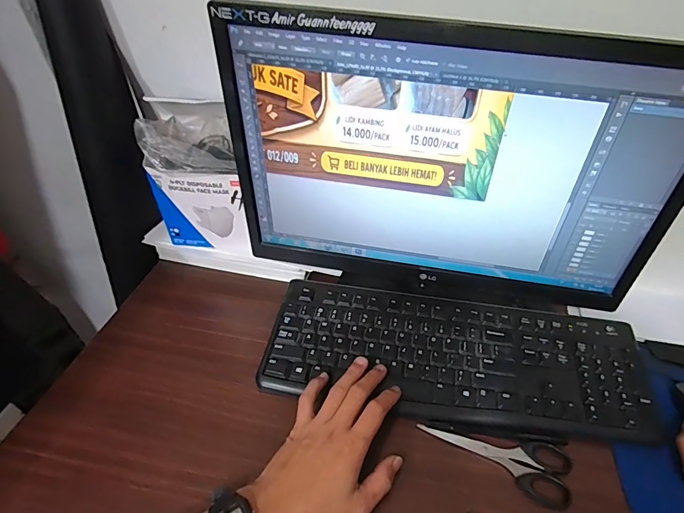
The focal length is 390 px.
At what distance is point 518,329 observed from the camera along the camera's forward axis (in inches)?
18.53

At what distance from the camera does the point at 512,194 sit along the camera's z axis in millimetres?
397

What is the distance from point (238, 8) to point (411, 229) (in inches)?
10.06

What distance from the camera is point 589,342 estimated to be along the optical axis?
453mm

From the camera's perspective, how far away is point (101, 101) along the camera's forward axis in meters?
0.52

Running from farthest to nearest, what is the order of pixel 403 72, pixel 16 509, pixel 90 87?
pixel 90 87 → pixel 16 509 → pixel 403 72

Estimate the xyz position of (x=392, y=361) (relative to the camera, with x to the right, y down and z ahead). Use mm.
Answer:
(61, 121, 451)

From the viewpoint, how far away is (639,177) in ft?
1.10

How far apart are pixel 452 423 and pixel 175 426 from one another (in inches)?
11.68

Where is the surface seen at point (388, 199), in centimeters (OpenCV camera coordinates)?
(5.2, -6.2, 41.8)

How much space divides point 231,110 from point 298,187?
100 millimetres

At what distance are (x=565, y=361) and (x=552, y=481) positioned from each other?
0.13 metres

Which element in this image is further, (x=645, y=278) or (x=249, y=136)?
(x=645, y=278)

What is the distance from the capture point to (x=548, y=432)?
1.292 feet

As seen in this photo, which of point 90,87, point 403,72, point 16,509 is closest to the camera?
point 403,72

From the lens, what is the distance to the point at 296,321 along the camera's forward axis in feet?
1.62

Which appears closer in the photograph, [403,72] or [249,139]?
[403,72]

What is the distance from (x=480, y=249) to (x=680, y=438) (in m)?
0.28

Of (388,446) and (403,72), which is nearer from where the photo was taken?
(403,72)

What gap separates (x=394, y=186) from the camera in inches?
16.00

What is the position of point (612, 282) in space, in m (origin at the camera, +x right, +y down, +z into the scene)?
(0.302, 0.029, 0.408)

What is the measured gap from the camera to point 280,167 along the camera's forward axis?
0.42 m

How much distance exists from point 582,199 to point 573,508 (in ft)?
0.98
